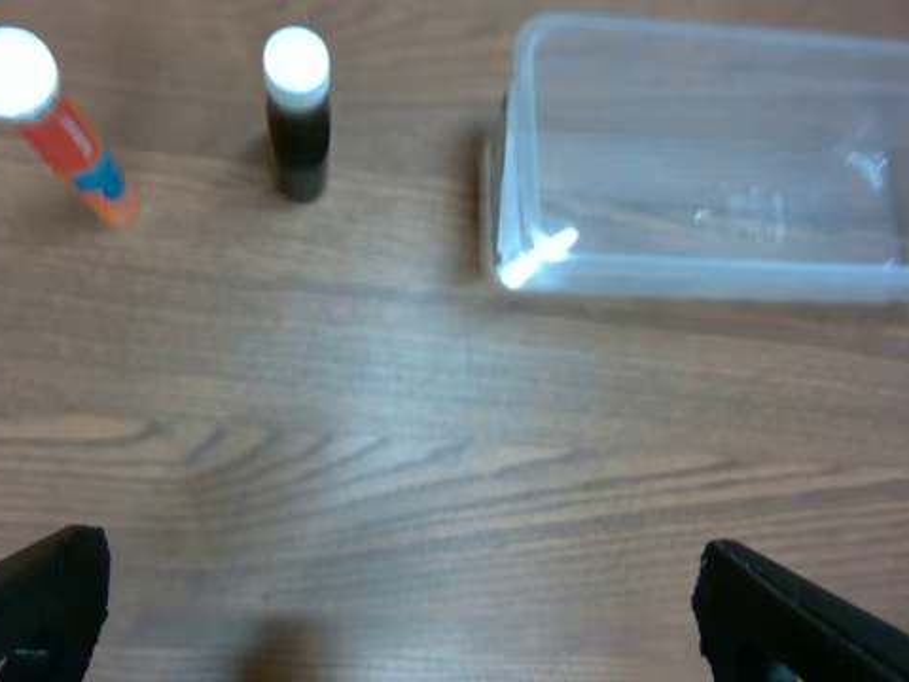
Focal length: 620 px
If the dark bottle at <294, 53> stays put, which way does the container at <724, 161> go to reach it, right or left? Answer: Left.
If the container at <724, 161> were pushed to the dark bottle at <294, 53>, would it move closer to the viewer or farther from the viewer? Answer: Closer.
